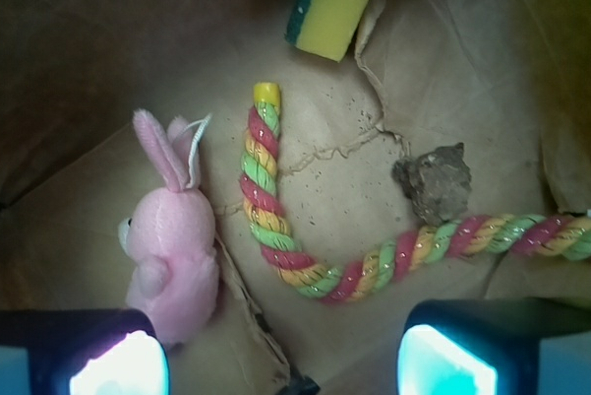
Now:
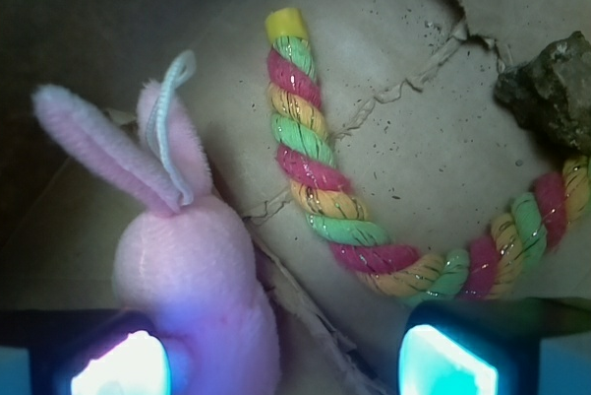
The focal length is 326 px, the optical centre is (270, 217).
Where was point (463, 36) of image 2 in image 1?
[381, 129]
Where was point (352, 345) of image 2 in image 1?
[259, 310]
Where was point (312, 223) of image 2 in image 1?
[251, 228]
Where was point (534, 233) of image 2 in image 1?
[386, 266]
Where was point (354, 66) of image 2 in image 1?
[306, 129]
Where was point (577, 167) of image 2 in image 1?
[427, 232]
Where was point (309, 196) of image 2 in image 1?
[253, 211]
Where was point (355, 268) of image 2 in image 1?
[271, 262]
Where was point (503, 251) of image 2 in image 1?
[365, 273]
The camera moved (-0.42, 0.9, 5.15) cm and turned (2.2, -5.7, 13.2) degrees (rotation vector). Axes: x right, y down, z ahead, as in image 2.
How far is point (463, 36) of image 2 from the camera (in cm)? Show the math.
Match in image 1: (381, 129)
Lens distortion: too large to triangulate
Estimated depth ≈ 9.9 cm
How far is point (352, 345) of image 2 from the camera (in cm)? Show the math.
Match in image 1: (259, 310)
Lens distortion: small
Without the rotation = (259, 310) rotated by (-2.2, 5.7, -13.2) degrees = (315, 320)
Parallax in x = 315 - 352 = -37 px
Pixels from centre = 315 - 270 = 45 px
Depth = (focal length · move right - pixels from centre · move ahead) / parallax = (326 · (-0.42) - 45 · 5.15) / (-37) = (-136.92 - 231.75) / (-37) = -368.67 / (-37) = 10.0 cm
